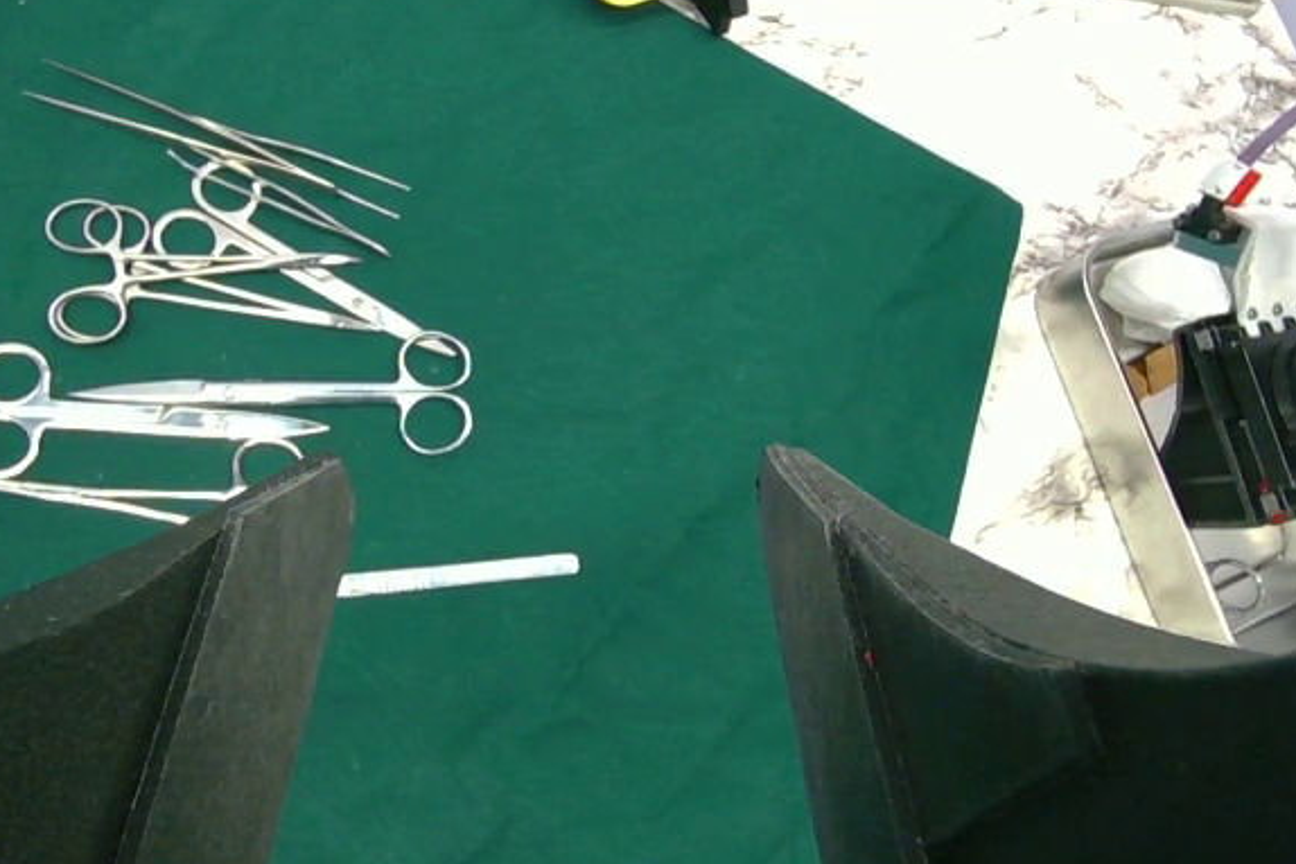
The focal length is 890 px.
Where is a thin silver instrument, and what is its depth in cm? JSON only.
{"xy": [409, 391], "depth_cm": 38.7}
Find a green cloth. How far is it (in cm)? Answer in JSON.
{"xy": [689, 267], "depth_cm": 44.5}
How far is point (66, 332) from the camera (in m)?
0.353
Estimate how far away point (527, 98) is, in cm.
44.0
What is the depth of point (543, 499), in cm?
39.5
